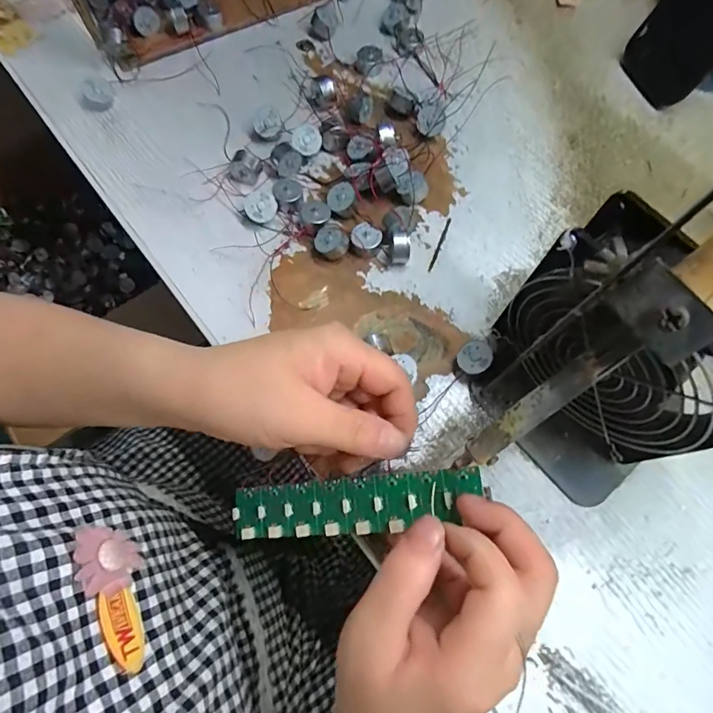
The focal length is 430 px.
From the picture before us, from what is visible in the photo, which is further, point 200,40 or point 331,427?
point 200,40

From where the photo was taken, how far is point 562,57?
414 millimetres

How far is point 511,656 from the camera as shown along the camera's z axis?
0.170m

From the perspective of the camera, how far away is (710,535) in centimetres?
26.4

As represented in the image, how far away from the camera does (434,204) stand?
34.5 centimetres

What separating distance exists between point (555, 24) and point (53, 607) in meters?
0.604

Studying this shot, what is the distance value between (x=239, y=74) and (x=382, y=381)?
0.344 m

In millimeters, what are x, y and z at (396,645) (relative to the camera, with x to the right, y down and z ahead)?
(17, 120, 178)

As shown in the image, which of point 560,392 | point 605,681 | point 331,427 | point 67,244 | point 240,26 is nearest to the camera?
point 560,392

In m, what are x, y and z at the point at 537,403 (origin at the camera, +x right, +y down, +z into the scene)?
(0.074, 0.019, 0.175)

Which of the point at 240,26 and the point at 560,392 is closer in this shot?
the point at 560,392

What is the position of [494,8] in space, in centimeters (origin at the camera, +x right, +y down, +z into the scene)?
(14.0, -35.1, 43.2)

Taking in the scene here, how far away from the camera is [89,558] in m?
0.201

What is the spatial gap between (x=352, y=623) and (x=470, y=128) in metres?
0.384

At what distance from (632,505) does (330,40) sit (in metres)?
0.465

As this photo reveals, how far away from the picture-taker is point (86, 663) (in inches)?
7.39

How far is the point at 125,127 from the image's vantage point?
1.211ft

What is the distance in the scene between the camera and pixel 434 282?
323 millimetres

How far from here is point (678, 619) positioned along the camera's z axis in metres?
0.246

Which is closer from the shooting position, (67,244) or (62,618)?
(62,618)

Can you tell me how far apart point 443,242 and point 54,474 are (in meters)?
0.295

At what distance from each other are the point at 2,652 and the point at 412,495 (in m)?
0.178

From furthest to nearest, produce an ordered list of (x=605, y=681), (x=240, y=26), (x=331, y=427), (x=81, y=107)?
(x=240, y=26) > (x=81, y=107) > (x=605, y=681) > (x=331, y=427)
